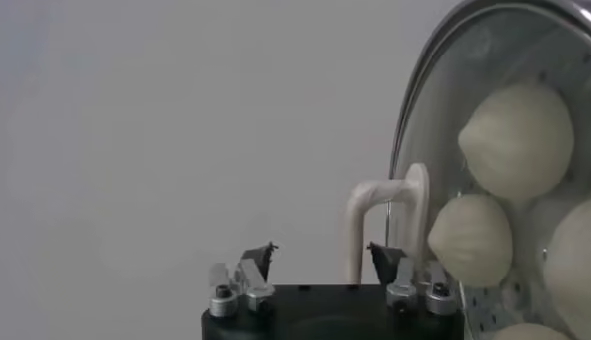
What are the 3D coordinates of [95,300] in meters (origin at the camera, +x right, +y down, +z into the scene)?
(-0.303, 0.198, 0.501)

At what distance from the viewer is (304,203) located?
19.00 inches

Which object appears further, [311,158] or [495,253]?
[311,158]

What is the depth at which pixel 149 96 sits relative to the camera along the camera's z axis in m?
0.485

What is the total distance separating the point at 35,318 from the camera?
50.9cm

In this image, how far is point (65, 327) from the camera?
0.506 m

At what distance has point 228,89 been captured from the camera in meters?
0.478

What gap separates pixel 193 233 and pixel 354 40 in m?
0.366

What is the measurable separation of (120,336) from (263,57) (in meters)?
0.468

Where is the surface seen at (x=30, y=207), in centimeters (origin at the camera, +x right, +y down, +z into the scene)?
(-40.0, 5.7, 50.4)

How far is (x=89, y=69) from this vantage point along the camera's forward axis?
19.26 inches

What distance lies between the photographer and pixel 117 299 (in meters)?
0.498

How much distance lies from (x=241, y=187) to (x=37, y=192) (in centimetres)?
31.1

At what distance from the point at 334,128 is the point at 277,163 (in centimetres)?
9.7

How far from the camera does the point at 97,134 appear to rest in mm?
492
